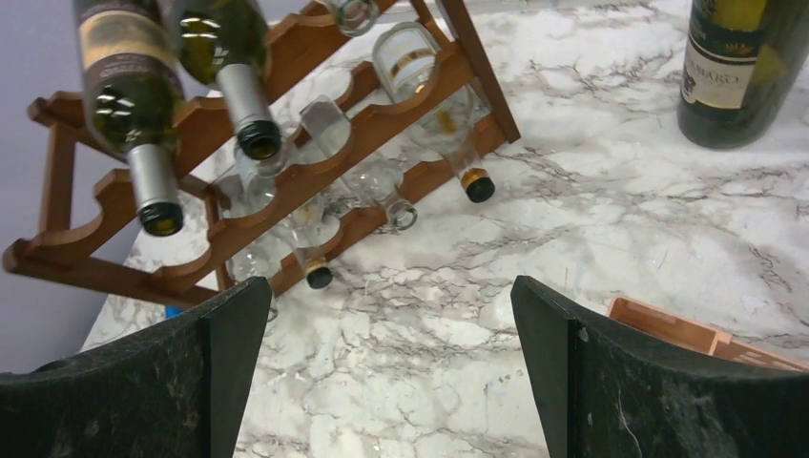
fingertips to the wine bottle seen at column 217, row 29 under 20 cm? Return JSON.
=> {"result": false}
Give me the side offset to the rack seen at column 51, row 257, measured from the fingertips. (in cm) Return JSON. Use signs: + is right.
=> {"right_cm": -30.6}
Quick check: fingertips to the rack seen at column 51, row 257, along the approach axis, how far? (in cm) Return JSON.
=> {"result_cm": 13.3}
